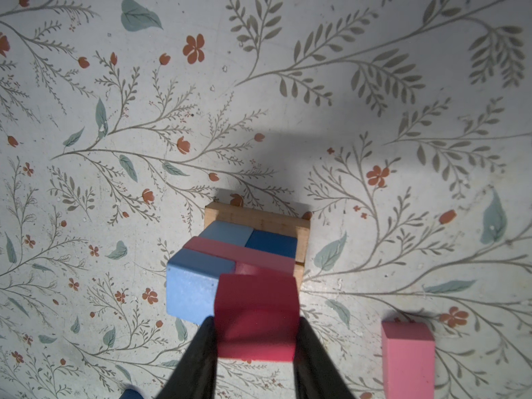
the light blue cube at (194,269) depth value: 4.2 inches.
the red cube at (255,303) distance to camera: 3.3 inches.
the red cube at (255,303) measured width: 1.2 inches.
